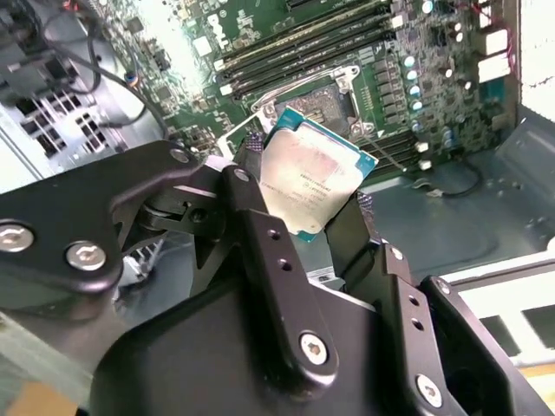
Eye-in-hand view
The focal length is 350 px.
Which is further off, the point at x=189, y=379 or the point at x=435, y=303? Answer in a sentence.
It's the point at x=435, y=303.

Can you measure the point at x=305, y=298 to the point at x=144, y=209? Roughly is fine. Tell me briefly.
Just about 5 centimetres.

Which lies at the greater depth: the point at x=144, y=209 or the point at x=461, y=115? Tell me briefly.
the point at x=461, y=115

Tell me the distance between the point at x=500, y=91 and the point at x=551, y=186. Roughly is fine. Tell me briefly.
roughly 11 centimetres

